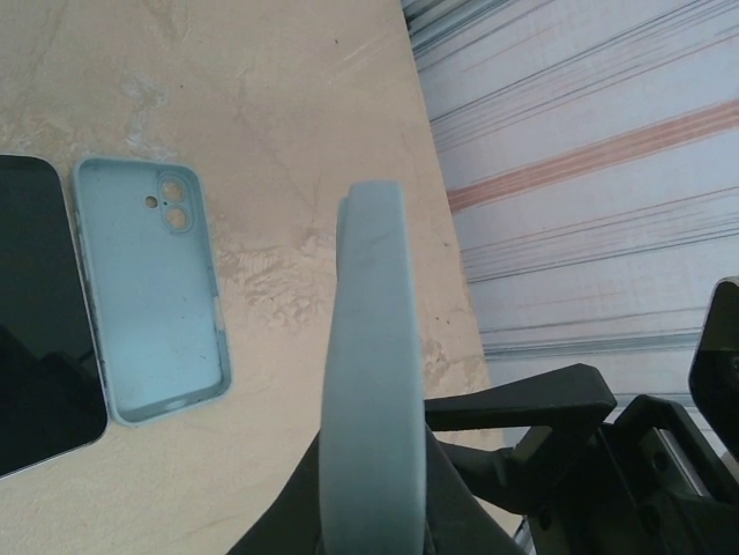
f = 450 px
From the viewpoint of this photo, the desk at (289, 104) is 38.3cm away.
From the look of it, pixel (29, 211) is 21.8cm from the camera.
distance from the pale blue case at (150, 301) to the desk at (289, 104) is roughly 20.9cm
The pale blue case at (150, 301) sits 26.3cm from the camera.
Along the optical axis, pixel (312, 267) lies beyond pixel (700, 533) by 25.6cm.
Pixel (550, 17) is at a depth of 53.0cm.
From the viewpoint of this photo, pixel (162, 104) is 29.2cm away.
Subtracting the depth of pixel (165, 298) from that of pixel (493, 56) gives 30.6cm.
